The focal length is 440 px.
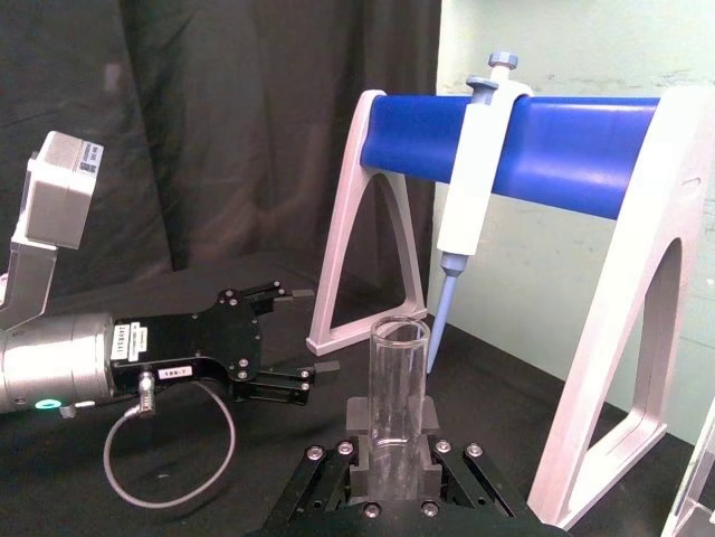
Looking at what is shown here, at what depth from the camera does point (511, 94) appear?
0.29 meters

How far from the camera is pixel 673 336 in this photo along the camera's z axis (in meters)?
0.31

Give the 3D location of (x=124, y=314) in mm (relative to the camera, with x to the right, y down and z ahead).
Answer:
(-310, 61, 585)

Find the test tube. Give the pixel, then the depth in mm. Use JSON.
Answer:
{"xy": [398, 386], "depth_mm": 130}

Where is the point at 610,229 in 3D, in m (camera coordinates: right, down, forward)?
(0.390, -0.061, 0.672)

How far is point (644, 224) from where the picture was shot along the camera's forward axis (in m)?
0.23

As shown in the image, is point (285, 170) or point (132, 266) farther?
point (285, 170)

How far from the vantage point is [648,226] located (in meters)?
0.23

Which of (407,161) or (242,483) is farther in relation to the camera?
(407,161)

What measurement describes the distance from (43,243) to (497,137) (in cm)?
27.0

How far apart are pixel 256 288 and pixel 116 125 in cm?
39.9

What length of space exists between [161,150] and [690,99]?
63.8 cm

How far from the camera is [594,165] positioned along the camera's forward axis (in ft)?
0.86

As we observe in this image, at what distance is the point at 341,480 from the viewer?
12.7 cm

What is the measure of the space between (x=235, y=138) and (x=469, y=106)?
1.669 feet

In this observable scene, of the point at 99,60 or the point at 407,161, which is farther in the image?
the point at 99,60

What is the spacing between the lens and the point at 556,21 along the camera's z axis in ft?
2.09

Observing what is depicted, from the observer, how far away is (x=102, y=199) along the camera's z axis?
619 mm
